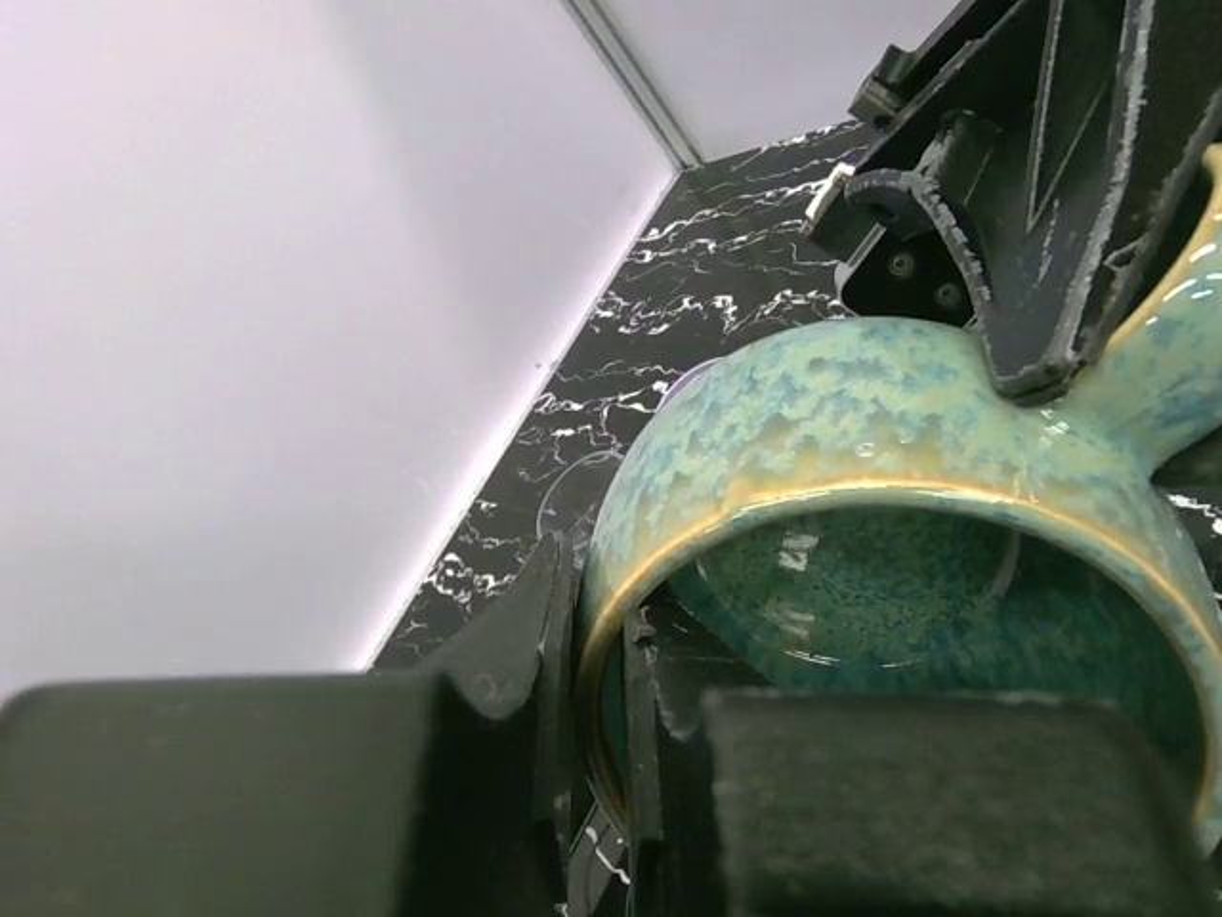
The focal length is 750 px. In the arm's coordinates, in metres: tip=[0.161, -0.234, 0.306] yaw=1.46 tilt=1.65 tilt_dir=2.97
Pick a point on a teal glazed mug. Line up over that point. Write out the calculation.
Teal glazed mug: pixel (875, 526)
Going straight down, the gripper lands at: (1020, 915)
Gap right in the picture: about 0.048 m (as if seen from straight overhead; perspective puts the point's pixel left of the landing spot)
Gap up in the picture: about 0.003 m
Picture right, in the arm's axes = (cos(yaw), sin(yaw)) = (cos(1.46), sin(1.46)) = (0.111, 0.994)
Picture up, in the arm's axes = (-sin(yaw), cos(yaw)) = (-0.994, 0.111)
Move = gap right * picture right + gap up * picture up = 0.048 * (0.111, 0.994) + 0.003 * (-0.994, 0.111) = (0.002, 0.048) m
Target = tip + move = (0.161, -0.234) + (0.002, 0.048) = (0.163, -0.186) m
Length of the move = sqrt(0.002^2 + 0.048^2) = 0.048 m
Lined up already (within 0.02 m)? 0.048 >= 0.02, so no
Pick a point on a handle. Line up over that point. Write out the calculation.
Handle: pixel (1152, 392)
Going straight down, the gripper lands at: (1020, 915)
Gap right in the picture: about 0.093 m
Gap up in the picture: about -0.019 m (as if seen from straight overhead; perspective puts the point's pixel above the landing spot)
Picture right, in the arm's axes = (cos(yaw), sin(yaw)) = (cos(1.46), sin(1.46)) = (0.111, 0.994)
Picture up, in the arm's axes = (-sin(yaw), cos(yaw)) = (-0.994, 0.111)
Move = gap right * picture right + gap up * picture up = 0.093 * (0.111, 0.994) + (-0.019) * (-0.994, 0.111) = (0.029, 0.090) m
Target = tip + move = (0.161, -0.234) + (0.029, 0.090) = (0.190, -0.144) m
Length of the move = sqrt(0.029^2 + 0.090^2) = 0.095 m
Lined up already (within 0.02 m)? 0.095 >= 0.02, so no
